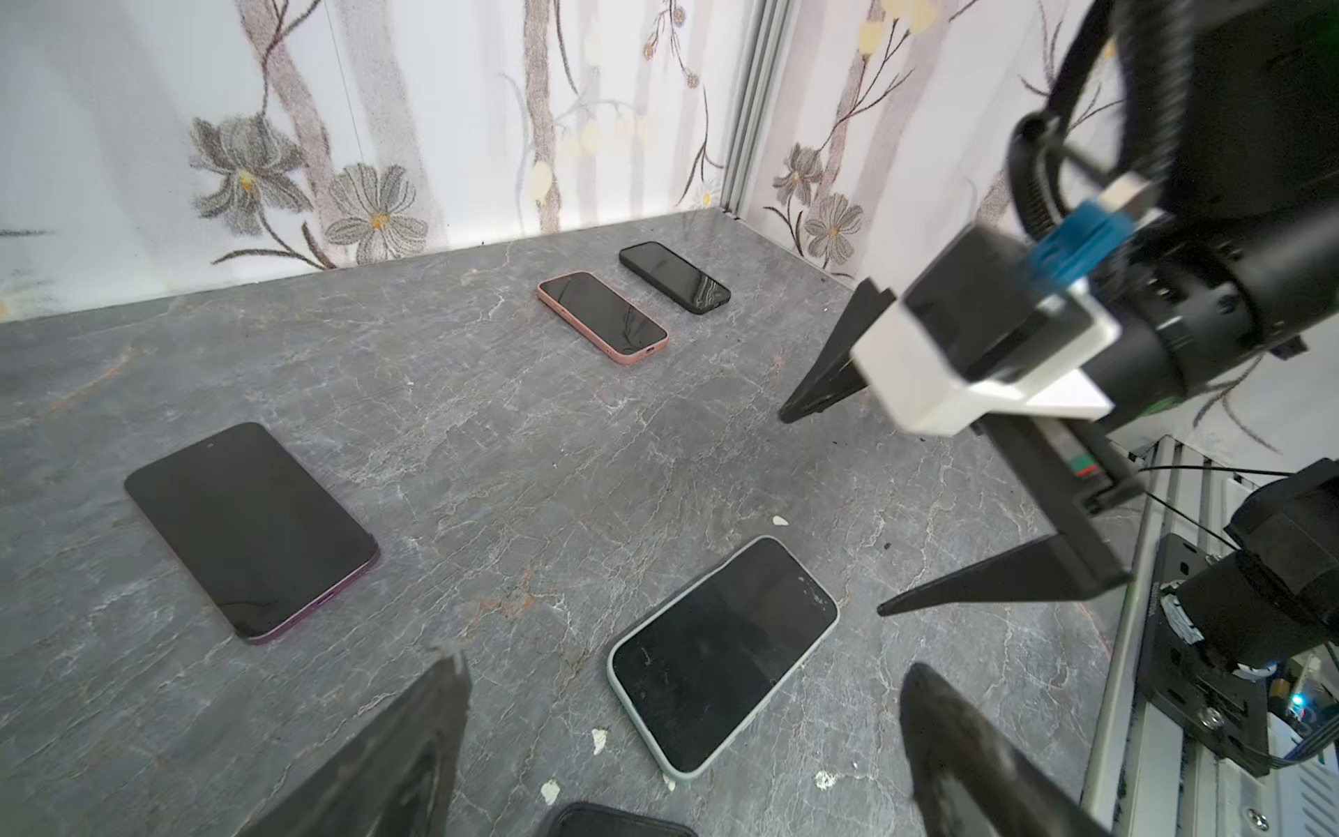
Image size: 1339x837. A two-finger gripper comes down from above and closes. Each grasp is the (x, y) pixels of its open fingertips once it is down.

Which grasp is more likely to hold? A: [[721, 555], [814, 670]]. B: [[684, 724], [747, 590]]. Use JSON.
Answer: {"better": "A", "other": "too_narrow"}

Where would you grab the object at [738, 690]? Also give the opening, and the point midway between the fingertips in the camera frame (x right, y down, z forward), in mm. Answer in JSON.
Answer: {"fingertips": [[686, 580], [784, 708]], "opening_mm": 90, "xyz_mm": [29, 133, 293]}

